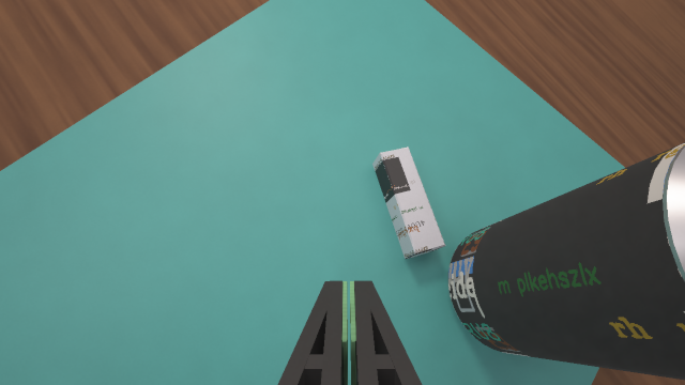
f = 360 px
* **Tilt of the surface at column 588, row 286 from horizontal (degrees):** 90 degrees
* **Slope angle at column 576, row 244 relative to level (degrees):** 90 degrees
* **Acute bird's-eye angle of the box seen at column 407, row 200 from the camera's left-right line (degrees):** 73 degrees
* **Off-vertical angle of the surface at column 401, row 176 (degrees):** 90 degrees
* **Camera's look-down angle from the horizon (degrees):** 68 degrees
